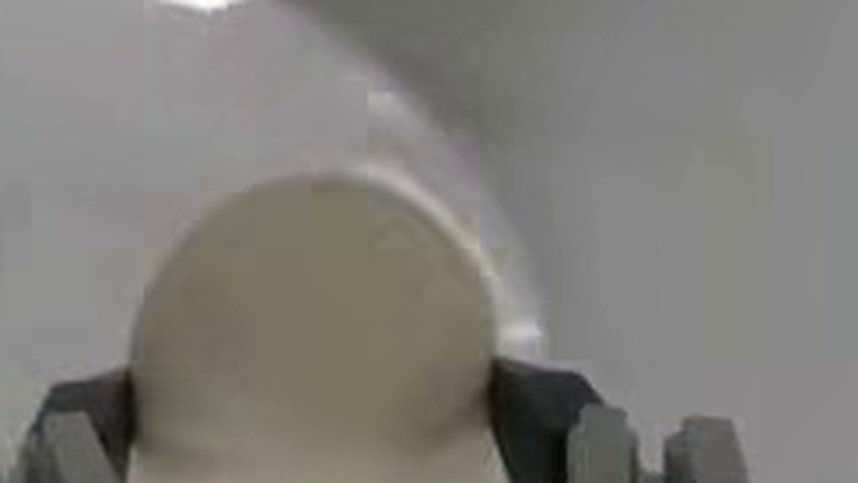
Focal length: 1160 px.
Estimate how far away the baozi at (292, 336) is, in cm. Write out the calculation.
Real size: about 7.0 cm
Opposite edges: (134, 340), (494, 333)
Apparent size = sqrt((494 - 134)^2 + (340 - 333)^2) = 360 px
Distance = focal length * real size / apparent size = 1160 * 7.0 / 360 = 22.6 cm
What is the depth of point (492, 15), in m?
0.360
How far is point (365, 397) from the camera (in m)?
0.220
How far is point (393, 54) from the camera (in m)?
0.351
